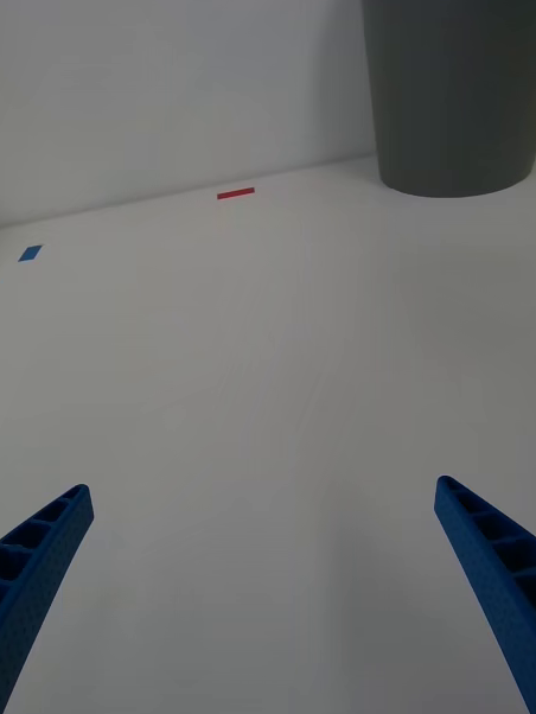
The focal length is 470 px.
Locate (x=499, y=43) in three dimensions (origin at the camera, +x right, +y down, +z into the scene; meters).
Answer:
(0.189, -0.256, 0.380)

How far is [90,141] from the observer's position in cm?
56.6

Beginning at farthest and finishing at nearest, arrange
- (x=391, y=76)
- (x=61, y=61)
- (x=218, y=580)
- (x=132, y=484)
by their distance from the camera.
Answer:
(x=61, y=61), (x=391, y=76), (x=132, y=484), (x=218, y=580)

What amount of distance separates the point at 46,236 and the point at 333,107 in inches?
15.17

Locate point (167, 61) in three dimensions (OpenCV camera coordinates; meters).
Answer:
(-0.112, -0.332, 0.521)

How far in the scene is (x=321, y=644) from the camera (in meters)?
0.175

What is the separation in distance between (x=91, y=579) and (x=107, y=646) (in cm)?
3.3

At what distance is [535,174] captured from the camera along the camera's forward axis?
48.4 cm

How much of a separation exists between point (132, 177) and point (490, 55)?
1.366 ft

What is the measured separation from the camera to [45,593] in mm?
105

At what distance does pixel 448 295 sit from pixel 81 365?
276 mm

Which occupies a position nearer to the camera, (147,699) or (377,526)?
(147,699)

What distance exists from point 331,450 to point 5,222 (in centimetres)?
58.0

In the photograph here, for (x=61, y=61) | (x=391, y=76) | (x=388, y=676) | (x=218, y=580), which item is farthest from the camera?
(x=61, y=61)

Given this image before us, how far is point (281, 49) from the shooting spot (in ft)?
1.734

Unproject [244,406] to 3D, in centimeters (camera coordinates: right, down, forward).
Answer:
(-1.4, 3.0, 28.6)

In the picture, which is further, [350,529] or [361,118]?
[361,118]

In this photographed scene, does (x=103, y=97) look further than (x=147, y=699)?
Yes

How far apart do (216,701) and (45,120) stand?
23.86 inches

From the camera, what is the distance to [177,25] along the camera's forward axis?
0.504m

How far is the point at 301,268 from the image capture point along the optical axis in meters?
0.408

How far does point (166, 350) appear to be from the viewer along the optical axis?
0.344 metres

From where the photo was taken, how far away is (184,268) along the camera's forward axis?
17.49 inches
